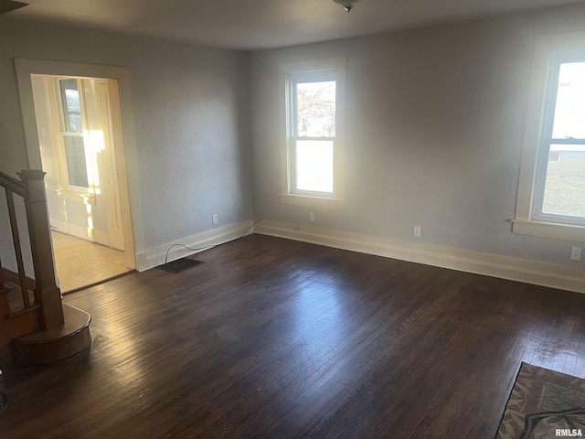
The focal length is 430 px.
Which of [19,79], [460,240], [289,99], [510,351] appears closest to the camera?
[510,351]

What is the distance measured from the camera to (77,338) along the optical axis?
297cm

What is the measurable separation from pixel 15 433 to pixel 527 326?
11.1 feet

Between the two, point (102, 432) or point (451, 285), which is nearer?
point (102, 432)

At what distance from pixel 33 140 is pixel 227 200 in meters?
2.46

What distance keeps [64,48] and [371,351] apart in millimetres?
3587

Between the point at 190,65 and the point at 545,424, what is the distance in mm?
4568

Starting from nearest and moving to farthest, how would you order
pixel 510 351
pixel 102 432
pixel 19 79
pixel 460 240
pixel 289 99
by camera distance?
1. pixel 102 432
2. pixel 510 351
3. pixel 19 79
4. pixel 460 240
5. pixel 289 99

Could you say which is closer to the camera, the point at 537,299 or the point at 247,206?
the point at 537,299

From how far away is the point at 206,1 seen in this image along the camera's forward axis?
3.02 metres

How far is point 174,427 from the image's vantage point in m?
2.26

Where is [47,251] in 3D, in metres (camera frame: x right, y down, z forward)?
(-1.70, 0.23, 3.00)

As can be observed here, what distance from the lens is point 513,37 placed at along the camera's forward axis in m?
3.79

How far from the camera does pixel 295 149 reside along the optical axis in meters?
5.50

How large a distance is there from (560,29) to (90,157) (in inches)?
203

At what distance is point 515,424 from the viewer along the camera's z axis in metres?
2.22

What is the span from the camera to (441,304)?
3.67m

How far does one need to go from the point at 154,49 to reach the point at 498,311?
4112mm

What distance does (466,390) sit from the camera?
252 cm

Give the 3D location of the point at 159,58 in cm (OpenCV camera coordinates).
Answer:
(-140, -170, 454)

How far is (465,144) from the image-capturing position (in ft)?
13.8

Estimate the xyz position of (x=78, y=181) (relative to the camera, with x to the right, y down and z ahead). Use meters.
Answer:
(-2.93, -0.52, 5.89)
